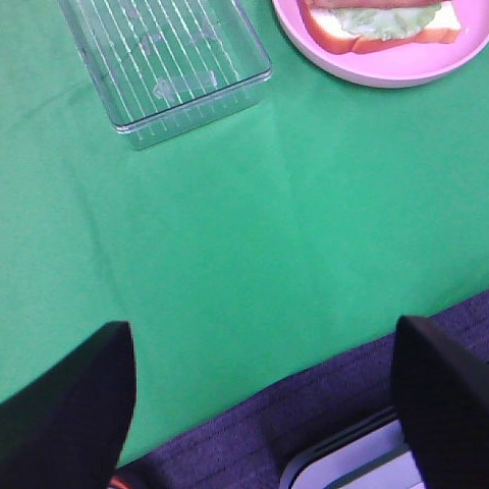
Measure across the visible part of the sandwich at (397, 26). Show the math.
Actual span ≈ 13.7 cm
Edges: (306, 26), (460, 26)
Span in the image = 460 - 306 = 154 px
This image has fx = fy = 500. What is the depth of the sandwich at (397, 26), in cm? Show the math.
Depth = focal length * actual span / span in the image = 500 * 13.7 / 154 = 44.5 cm
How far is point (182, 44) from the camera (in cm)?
45.3
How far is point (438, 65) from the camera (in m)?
0.45
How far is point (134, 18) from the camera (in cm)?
45.8
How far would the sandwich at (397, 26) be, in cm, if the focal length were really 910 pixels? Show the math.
Depth = focal length * actual span / span in the image = 910 * 13.7 / 154 = 81.0 cm
